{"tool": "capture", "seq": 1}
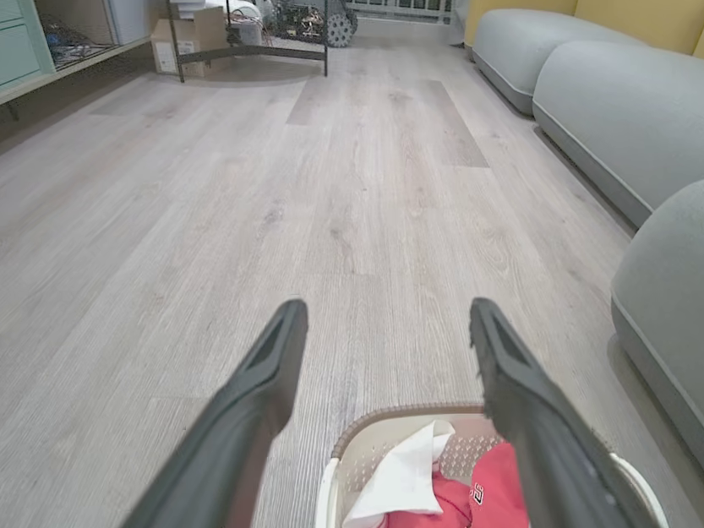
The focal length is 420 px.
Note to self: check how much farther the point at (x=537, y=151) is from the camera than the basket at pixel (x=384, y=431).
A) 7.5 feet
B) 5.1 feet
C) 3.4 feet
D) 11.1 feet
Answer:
C)
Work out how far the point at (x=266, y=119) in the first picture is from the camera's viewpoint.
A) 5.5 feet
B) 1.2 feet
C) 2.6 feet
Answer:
A)
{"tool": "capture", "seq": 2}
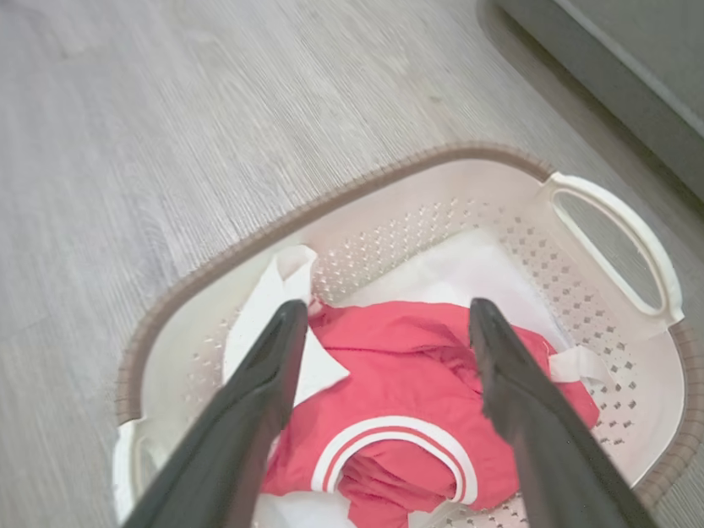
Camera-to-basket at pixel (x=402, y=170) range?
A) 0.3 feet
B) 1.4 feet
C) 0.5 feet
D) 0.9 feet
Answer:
D)
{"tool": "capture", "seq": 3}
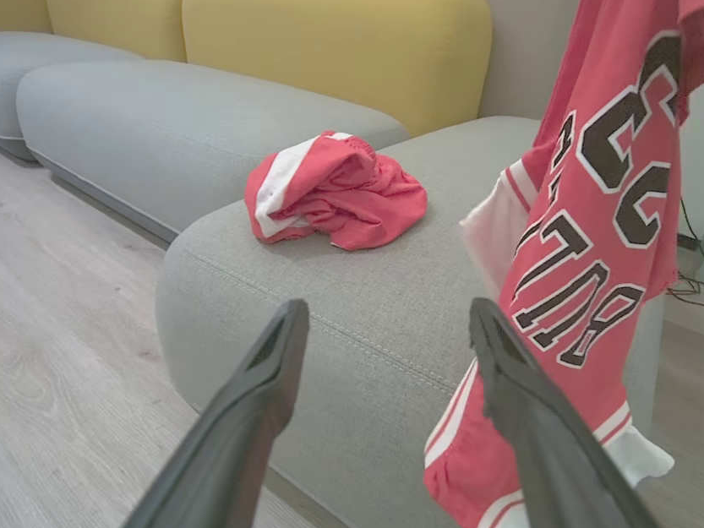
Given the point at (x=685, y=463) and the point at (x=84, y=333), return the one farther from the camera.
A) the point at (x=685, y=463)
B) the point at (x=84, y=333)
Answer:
B)
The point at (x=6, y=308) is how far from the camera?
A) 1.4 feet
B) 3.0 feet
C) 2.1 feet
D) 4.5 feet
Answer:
B)
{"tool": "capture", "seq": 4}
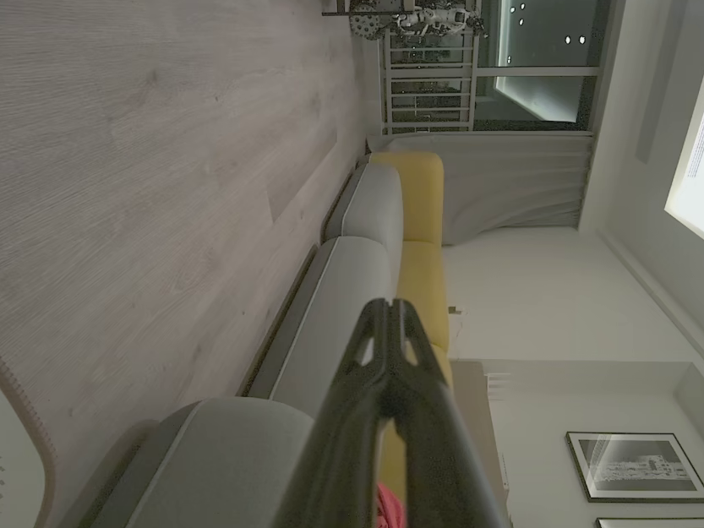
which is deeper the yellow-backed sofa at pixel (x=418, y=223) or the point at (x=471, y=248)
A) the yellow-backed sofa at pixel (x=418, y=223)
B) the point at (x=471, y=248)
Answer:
B)
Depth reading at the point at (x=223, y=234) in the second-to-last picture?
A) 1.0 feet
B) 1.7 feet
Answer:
B)
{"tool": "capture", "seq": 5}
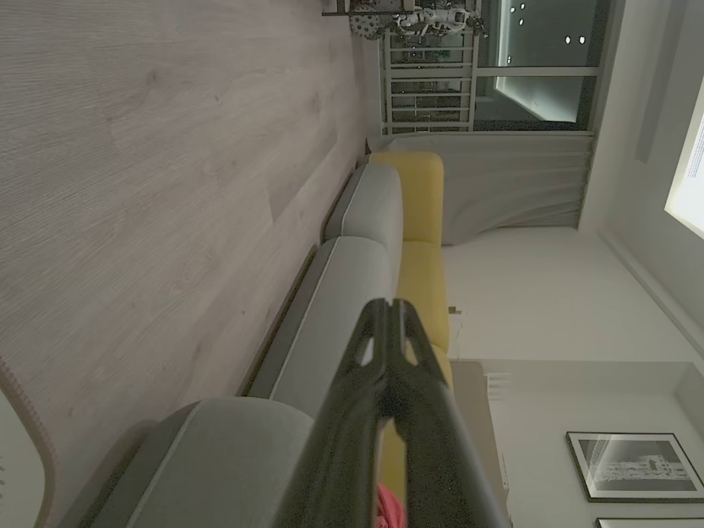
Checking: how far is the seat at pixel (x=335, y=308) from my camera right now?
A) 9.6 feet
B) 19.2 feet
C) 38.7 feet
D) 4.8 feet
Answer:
D)
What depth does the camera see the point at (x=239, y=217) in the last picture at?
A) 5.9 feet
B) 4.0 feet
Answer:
B)
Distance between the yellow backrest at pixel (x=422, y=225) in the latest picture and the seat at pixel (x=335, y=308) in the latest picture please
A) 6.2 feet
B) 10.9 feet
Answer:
A)
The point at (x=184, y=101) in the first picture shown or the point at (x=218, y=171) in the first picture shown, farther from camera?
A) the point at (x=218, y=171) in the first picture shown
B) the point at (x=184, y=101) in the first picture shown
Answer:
B)
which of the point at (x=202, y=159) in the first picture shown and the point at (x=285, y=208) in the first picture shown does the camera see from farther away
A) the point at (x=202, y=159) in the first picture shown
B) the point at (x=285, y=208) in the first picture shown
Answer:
A)
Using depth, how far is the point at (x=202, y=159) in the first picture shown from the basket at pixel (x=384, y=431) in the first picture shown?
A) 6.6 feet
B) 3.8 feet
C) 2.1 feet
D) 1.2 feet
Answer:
B)
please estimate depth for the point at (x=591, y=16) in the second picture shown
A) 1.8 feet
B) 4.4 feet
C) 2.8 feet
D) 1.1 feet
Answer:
D)
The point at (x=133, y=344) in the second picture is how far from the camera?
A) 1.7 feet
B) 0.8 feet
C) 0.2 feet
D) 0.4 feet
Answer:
B)
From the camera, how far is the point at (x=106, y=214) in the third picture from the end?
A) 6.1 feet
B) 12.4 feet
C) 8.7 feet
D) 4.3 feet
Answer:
D)
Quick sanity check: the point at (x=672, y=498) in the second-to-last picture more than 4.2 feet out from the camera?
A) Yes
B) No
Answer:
A)
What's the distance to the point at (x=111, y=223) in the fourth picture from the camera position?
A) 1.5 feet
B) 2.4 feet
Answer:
B)
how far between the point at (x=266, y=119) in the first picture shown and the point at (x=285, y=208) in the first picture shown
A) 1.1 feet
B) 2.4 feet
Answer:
B)
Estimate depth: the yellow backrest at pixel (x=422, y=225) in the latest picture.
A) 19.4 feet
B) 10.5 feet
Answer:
B)
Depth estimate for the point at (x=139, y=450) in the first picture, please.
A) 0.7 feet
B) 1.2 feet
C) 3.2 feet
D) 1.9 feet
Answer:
D)
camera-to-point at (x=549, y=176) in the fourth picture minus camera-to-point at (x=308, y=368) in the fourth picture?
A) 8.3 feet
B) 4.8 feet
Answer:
A)
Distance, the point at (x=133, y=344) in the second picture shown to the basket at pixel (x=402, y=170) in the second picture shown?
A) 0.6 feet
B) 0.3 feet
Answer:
A)
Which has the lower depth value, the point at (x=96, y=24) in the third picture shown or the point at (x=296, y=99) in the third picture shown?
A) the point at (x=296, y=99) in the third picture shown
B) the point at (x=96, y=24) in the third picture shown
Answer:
A)
